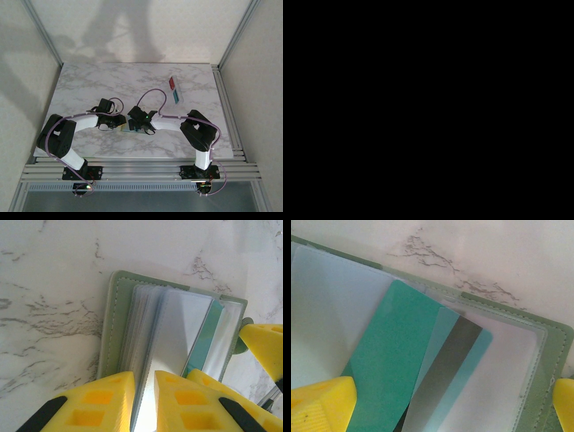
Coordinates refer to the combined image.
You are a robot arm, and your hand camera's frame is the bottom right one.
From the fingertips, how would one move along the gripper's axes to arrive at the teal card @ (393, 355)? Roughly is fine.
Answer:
left: 29 millimeters / up: 13 millimeters / forward: 7 millimeters
